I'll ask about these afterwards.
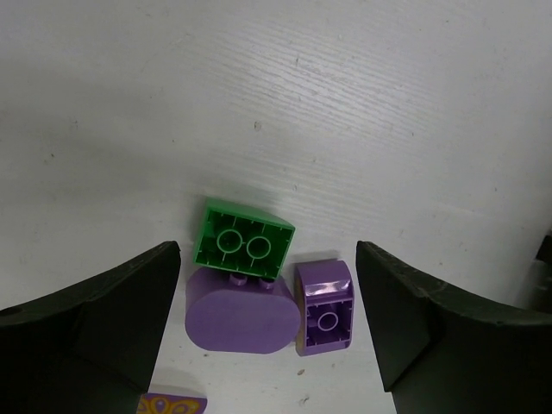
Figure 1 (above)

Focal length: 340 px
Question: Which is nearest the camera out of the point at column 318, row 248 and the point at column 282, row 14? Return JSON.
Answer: {"answer": "point at column 282, row 14"}

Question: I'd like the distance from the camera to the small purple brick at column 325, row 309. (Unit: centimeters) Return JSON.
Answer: {"answer_cm": 20.4}

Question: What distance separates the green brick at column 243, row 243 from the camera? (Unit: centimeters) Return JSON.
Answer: {"answer_cm": 18.0}

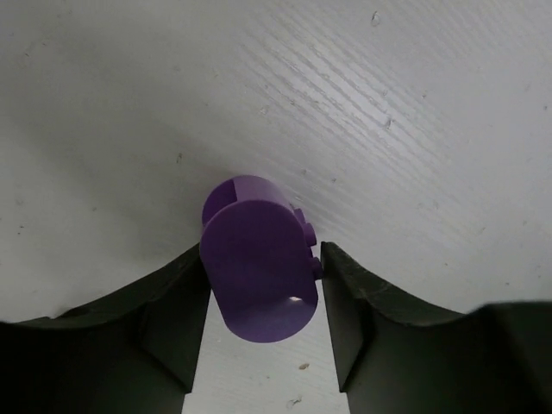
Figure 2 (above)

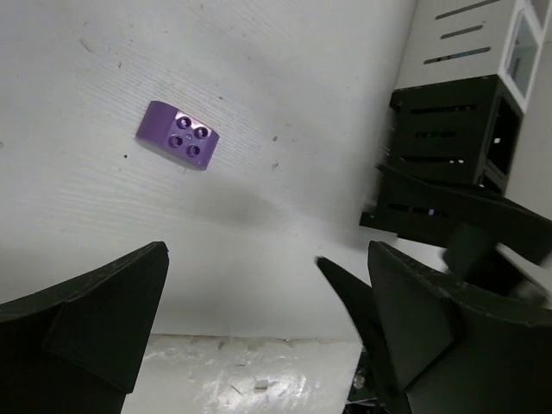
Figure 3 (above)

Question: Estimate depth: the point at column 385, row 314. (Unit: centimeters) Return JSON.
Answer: {"answer_cm": 12.7}

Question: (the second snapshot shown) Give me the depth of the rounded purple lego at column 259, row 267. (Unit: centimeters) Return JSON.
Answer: {"answer_cm": 11.8}

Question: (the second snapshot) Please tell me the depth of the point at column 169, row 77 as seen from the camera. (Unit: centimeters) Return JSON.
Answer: {"answer_cm": 12.4}

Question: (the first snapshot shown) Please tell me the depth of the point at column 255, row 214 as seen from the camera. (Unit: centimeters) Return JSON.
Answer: {"answer_cm": 17.9}

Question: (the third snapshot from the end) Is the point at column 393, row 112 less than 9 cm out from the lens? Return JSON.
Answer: {"answer": false}

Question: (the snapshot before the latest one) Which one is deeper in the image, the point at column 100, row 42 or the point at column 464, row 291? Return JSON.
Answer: {"answer": "point at column 464, row 291"}

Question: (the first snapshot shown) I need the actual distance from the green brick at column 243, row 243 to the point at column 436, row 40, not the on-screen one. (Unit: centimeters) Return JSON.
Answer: {"answer_cm": 15.8}

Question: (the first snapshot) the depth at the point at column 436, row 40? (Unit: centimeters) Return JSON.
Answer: {"answer_cm": 19.1}

